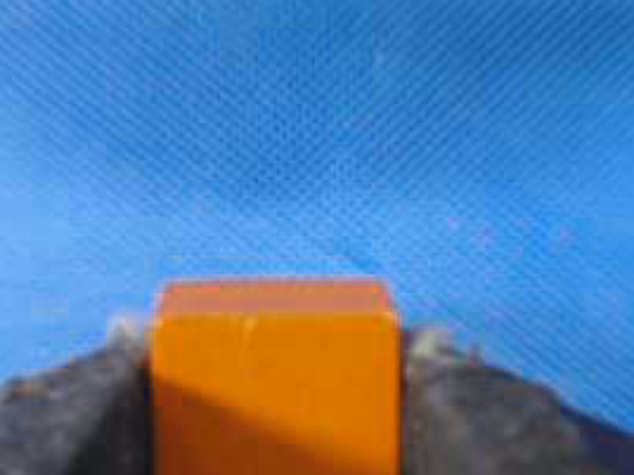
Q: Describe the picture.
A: A close, blurry view shows an orange block between two dark, rough gripper fingers, with a blue textured surface behind it.
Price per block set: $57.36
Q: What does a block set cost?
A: A block set costs $57.36.
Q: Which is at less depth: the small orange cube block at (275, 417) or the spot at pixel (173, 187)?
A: The small orange cube block at (275, 417)
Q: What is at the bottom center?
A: It is an orange block with a flat top.
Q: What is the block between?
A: The block is between two dark gripper fingers.
